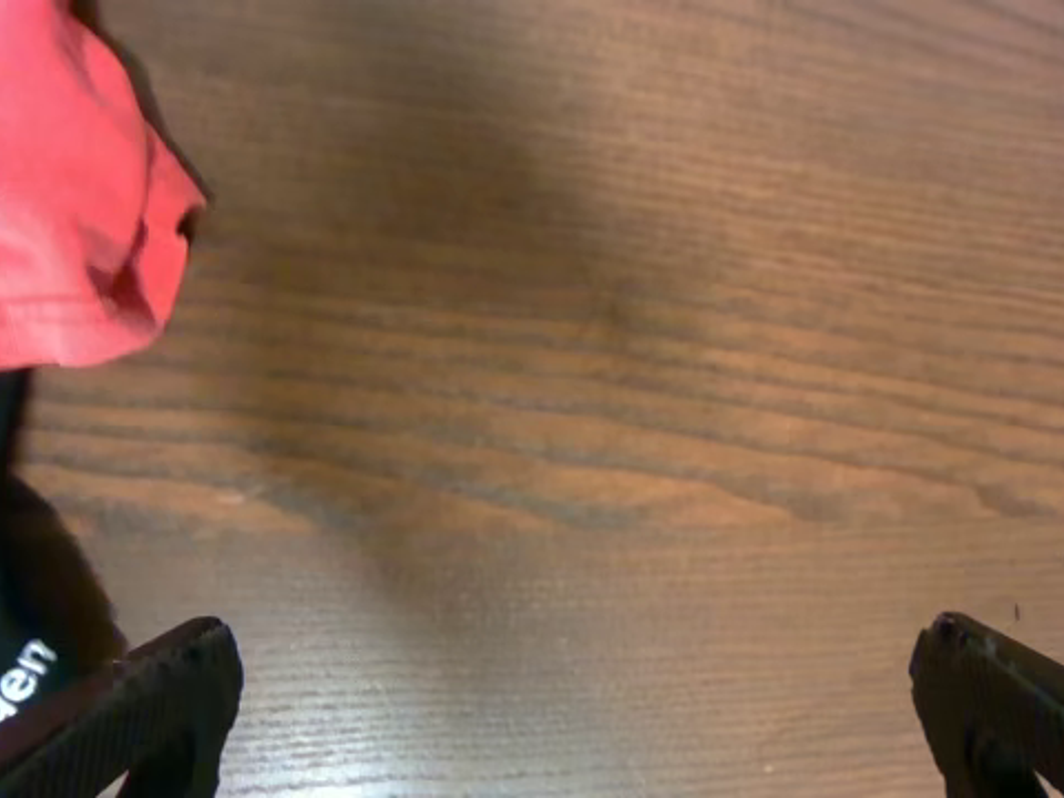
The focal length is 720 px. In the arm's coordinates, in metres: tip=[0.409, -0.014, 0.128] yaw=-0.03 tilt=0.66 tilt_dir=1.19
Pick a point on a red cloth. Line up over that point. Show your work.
Red cloth: at (29, 189)
Where the gripper would land: (463, 574)
Offset right in the picture ~ -0.117 m
Offset up in the picture ~ 0.100 m
Picture right, in the arm's axes = (cos(yaw), sin(yaw)) = (cos(-0.03), sin(-0.03)) = (1.000, -0.030)
Picture up, in the arm's axes = (-sin(yaw), cos(yaw)) = (0.030, 1.000)
Move = offset right * picture right + offset up * picture up = -0.117 * (1.000, -0.030) + 0.100 * (0.030, 1.000) = (-0.114, 0.104) m
Target = tip + move = (0.409, -0.014) + (-0.114, 0.104) = (0.295, 0.090) m
Length of the move = sqrt((-0.114)**2 + 0.104**2) = 0.154 m
Already lined up (within 0.02 m)? 0.154 >= 0.02, so no
